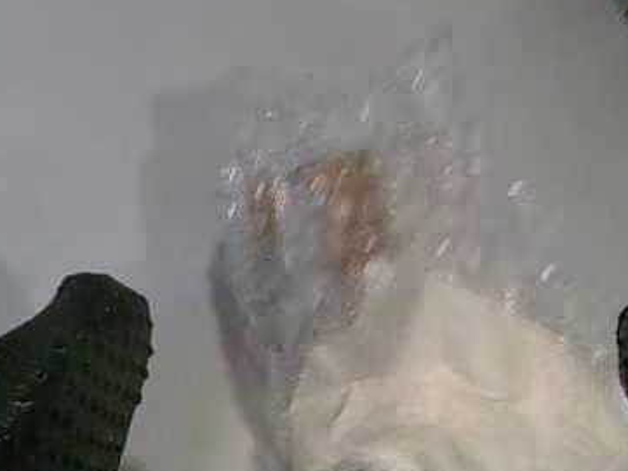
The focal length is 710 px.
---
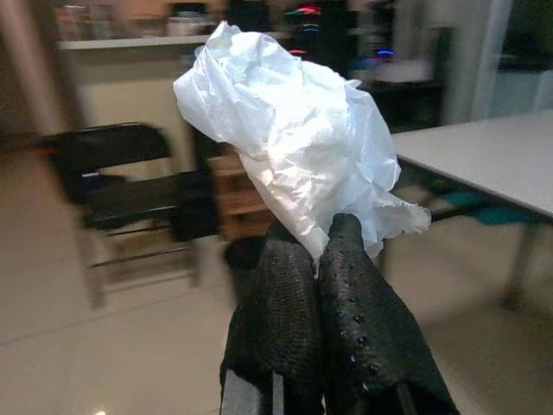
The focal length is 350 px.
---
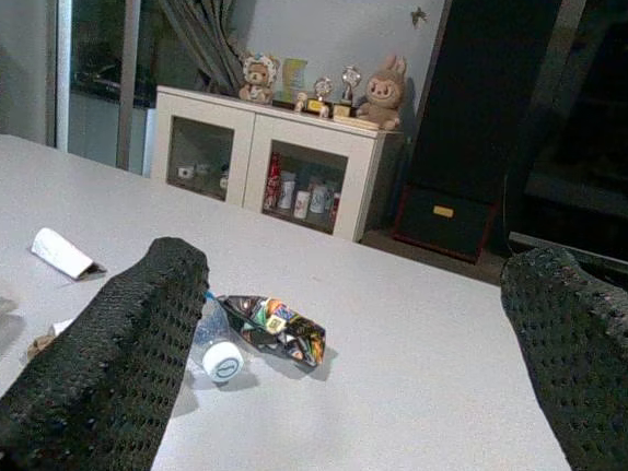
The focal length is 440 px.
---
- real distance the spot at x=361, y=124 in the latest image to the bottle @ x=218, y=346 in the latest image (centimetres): 89
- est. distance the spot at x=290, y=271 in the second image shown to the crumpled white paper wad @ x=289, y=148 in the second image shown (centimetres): 3
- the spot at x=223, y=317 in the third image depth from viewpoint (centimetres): 39
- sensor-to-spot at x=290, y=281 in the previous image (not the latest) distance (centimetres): 7
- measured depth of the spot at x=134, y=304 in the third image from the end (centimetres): 10
